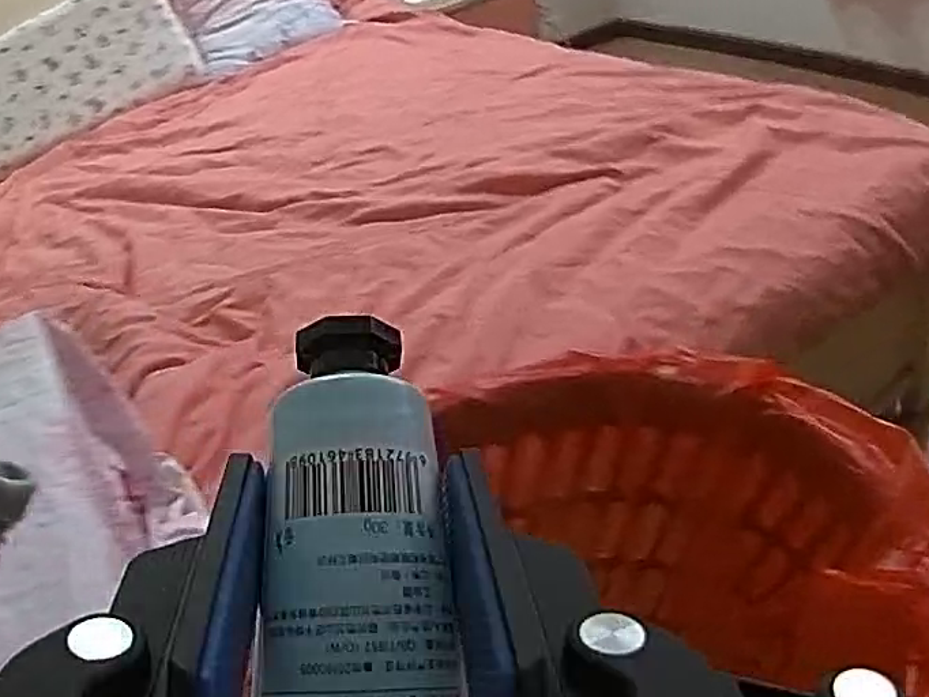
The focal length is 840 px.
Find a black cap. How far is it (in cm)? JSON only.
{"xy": [334, 345], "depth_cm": 13.1}
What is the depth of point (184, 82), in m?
2.15
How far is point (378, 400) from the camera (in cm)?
11.9
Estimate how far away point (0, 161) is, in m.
1.98
